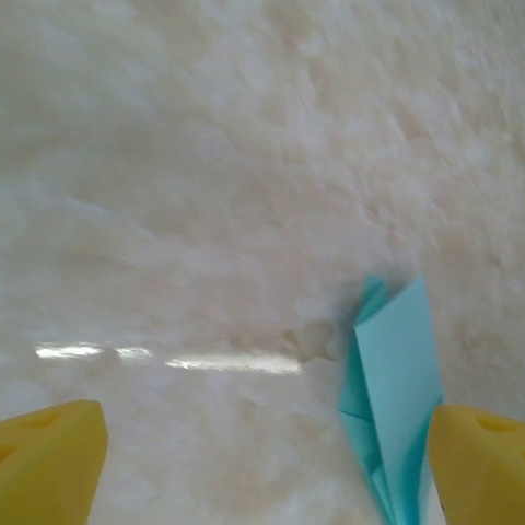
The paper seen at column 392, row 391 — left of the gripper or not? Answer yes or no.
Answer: No
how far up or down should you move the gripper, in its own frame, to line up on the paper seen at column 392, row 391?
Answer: 11.8 cm down
